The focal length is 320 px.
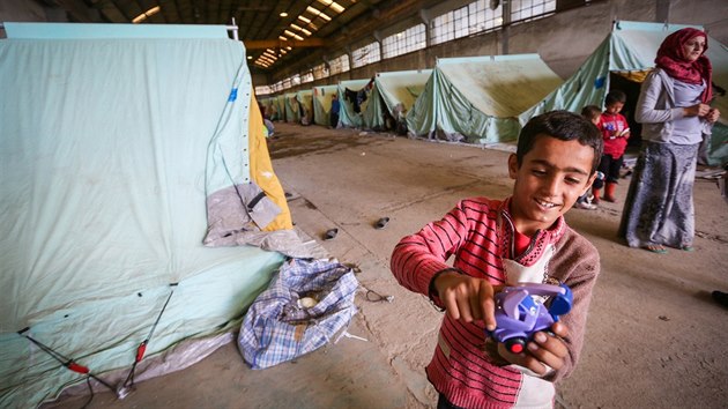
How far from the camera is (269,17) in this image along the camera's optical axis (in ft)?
64.0

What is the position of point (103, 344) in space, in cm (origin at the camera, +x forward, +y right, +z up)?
(179, -147, -79)

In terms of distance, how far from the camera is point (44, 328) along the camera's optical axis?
1695 mm

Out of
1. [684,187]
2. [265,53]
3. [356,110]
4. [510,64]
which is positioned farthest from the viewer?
[265,53]

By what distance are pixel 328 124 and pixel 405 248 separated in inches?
570

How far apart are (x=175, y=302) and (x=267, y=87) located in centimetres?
3994

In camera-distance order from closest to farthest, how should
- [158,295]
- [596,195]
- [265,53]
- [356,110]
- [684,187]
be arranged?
1. [158,295]
2. [684,187]
3. [596,195]
4. [356,110]
5. [265,53]

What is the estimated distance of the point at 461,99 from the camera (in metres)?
7.61

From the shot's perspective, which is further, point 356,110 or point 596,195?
point 356,110

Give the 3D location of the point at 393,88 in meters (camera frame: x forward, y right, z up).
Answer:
(10.35, 0.97, 3.80)

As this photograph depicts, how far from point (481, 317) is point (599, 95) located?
21.2 ft

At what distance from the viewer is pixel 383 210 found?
3961 mm

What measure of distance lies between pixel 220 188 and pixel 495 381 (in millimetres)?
2066

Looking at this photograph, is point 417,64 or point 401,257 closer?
point 401,257

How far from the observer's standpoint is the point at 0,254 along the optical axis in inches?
70.8

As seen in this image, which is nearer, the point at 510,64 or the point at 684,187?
the point at 684,187

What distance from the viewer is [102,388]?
167 centimetres

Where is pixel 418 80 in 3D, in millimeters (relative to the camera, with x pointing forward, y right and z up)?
(10609, 1842, 4169)

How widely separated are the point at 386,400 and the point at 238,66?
2.40m

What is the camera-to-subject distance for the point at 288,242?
2322 mm

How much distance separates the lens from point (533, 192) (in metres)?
0.79

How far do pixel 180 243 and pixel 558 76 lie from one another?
401 inches

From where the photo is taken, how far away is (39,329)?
168cm
